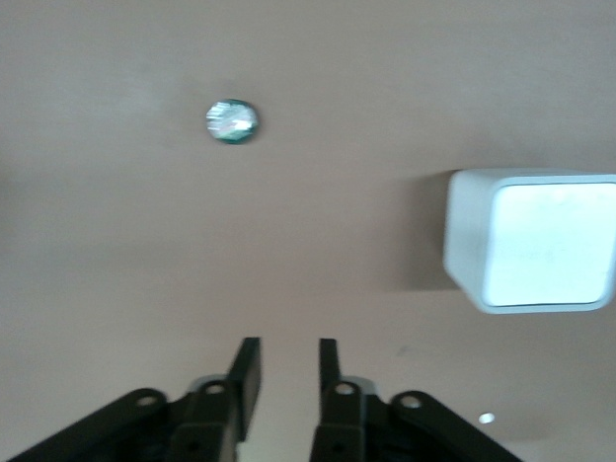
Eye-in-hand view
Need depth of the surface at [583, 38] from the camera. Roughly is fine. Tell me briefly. Estimated at 444 millimeters.
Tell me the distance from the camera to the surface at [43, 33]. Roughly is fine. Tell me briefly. Roughly 437 millimeters.
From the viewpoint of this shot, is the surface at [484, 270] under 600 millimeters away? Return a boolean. True
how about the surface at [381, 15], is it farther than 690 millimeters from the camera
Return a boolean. False
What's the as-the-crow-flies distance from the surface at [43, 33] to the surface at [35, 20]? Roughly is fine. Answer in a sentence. My estimate is 14 millimeters.
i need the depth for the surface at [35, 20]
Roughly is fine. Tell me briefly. Roughly 434 millimeters from the viewpoint.
